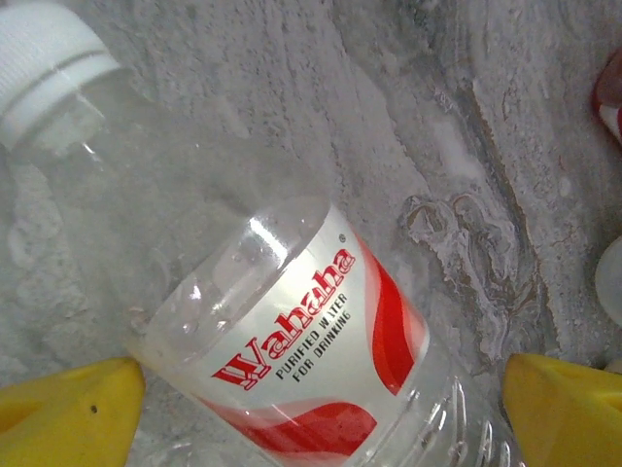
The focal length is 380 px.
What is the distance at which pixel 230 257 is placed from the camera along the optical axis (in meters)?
0.08

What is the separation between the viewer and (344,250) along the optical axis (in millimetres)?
88

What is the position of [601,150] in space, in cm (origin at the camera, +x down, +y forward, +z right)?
(-4.9, 22.0, 16.7)

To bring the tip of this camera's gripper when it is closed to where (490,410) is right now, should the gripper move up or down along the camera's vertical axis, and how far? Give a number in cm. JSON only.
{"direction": "down", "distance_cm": 5.8}

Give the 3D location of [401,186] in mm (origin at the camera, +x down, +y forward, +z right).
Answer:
(-21, 166, 37)

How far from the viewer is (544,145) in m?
0.20

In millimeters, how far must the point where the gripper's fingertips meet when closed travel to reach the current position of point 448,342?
114

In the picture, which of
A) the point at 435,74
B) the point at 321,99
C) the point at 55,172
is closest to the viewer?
the point at 55,172

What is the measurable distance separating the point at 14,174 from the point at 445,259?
16.8cm

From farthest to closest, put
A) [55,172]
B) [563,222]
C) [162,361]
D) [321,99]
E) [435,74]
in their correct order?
[563,222] > [435,74] > [321,99] > [55,172] > [162,361]

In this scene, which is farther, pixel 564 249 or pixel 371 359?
pixel 564 249

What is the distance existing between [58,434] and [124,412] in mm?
21

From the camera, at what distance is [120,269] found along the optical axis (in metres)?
0.12

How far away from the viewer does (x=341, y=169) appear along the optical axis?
0.15 meters

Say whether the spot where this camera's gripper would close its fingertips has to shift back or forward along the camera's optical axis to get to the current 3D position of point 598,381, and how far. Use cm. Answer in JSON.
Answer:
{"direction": "back", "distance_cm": 2.1}

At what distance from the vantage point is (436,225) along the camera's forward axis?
17.6 centimetres

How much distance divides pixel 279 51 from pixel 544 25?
0.478 feet

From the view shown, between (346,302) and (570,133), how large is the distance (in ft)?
0.64

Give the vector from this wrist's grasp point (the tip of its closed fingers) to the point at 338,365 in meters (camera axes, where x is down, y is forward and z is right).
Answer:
(-0.006, -0.009, 0.004)

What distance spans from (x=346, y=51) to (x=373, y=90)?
0.02 m

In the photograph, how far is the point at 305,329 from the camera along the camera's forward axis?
3.17 inches

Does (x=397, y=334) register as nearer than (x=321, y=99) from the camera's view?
Yes

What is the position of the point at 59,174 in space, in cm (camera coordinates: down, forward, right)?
(-1.8, 11.4, -7.7)

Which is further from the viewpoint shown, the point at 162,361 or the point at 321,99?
the point at 321,99

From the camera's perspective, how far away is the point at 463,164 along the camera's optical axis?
179mm

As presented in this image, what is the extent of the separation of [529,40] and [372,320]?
0.591ft

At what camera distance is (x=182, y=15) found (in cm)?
12.5
